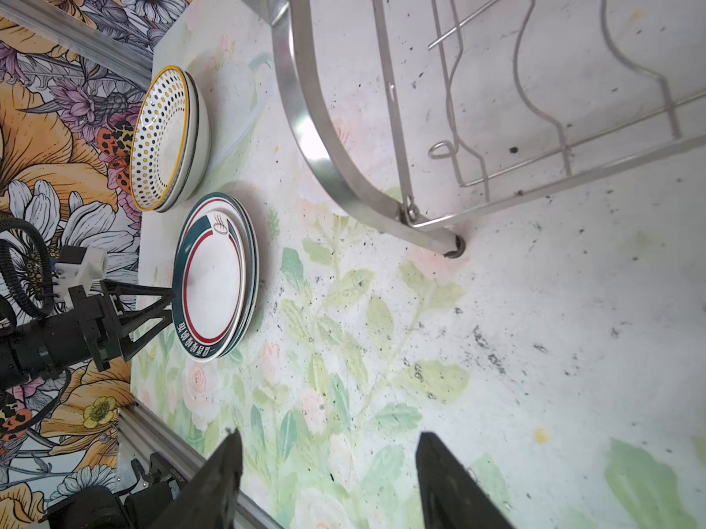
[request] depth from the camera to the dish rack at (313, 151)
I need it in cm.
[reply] Roughly 11.7 centimeters.
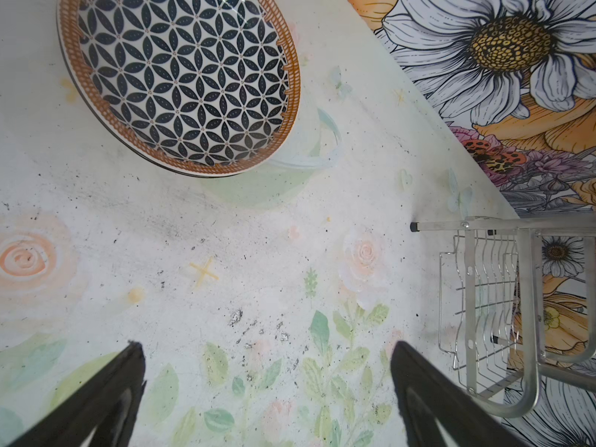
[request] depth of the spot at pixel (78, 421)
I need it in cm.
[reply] Roughly 5.8 centimeters.
